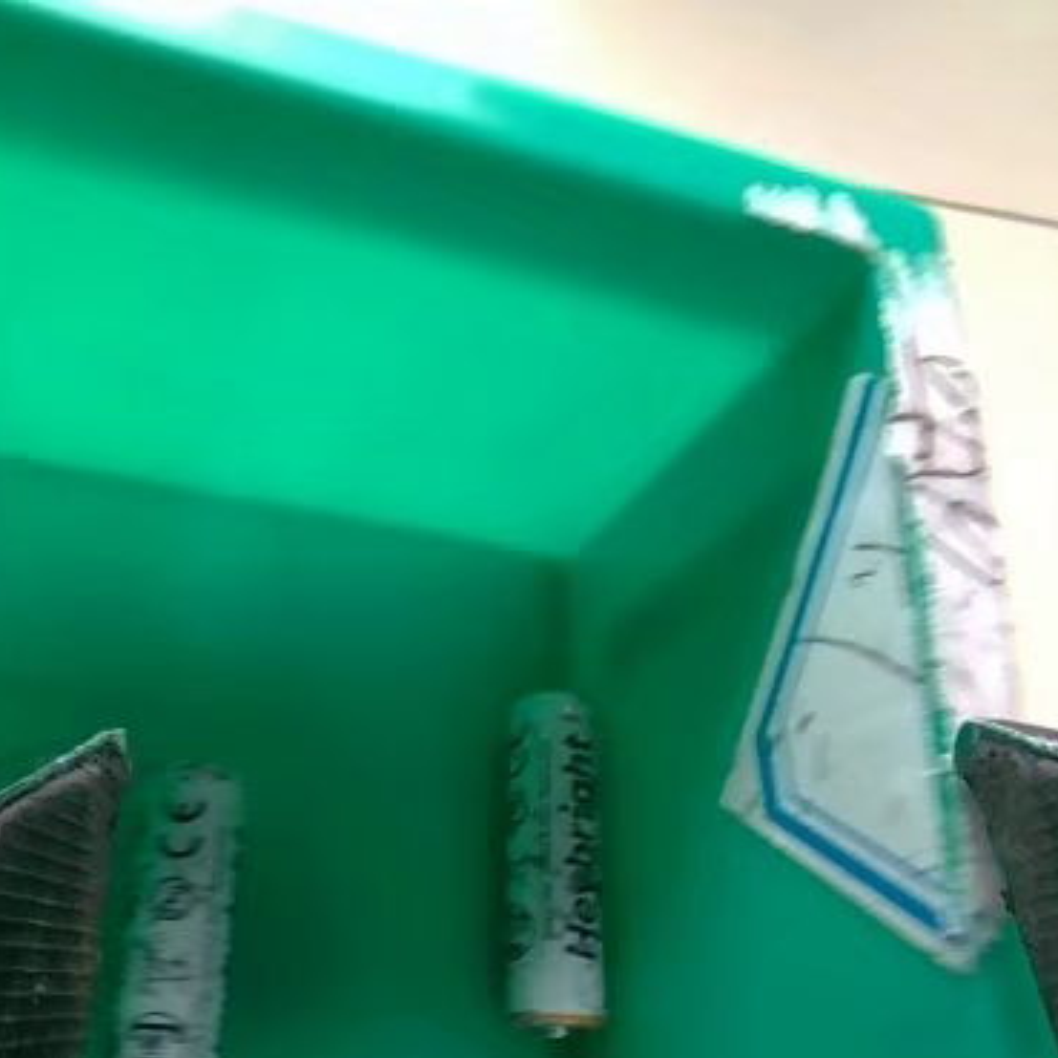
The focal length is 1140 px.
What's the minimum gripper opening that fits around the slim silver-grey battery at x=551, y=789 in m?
0.014 metres.
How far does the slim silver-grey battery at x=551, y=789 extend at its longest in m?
0.053 metres.
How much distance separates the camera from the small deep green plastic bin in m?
0.185 metres.
